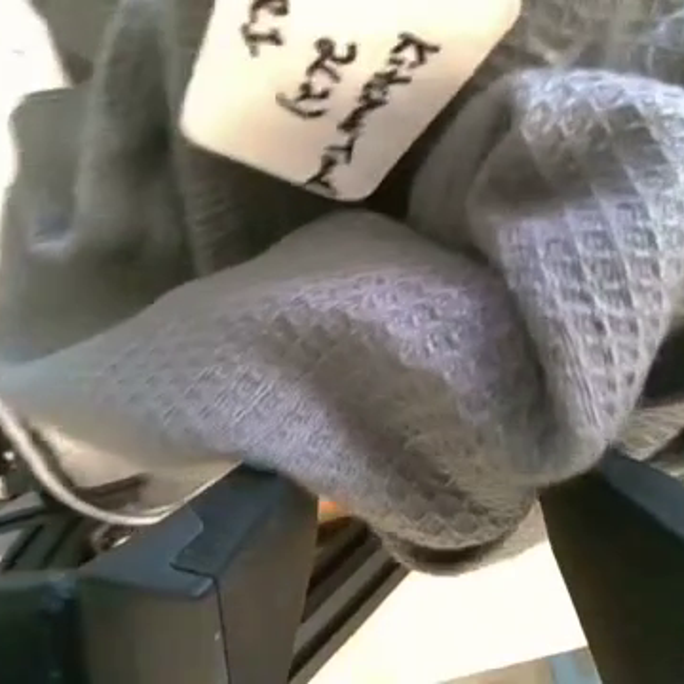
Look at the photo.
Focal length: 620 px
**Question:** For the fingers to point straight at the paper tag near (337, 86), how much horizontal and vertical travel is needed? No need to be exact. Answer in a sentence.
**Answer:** Pointing the fingers straight at the paper tag near (337, 86) calls for a shift of 2 cm to the left and 6 cm up.

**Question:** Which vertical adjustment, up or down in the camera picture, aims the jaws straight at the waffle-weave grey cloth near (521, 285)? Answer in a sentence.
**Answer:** The gripper, to aim squarely at the waffle-weave grey cloth near (521, 285), must move in the image up.

